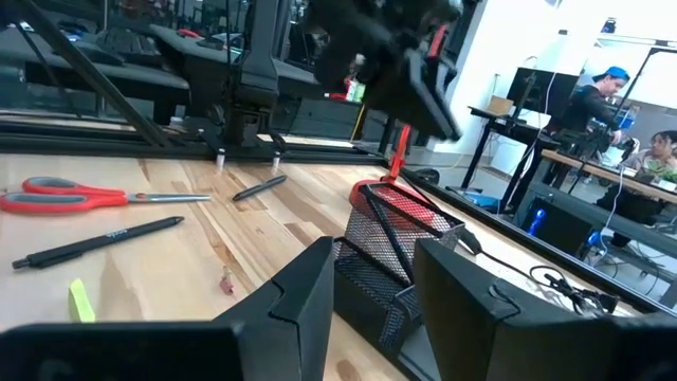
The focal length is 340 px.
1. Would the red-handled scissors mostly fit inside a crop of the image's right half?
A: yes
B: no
B
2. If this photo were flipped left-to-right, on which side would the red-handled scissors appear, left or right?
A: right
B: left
A
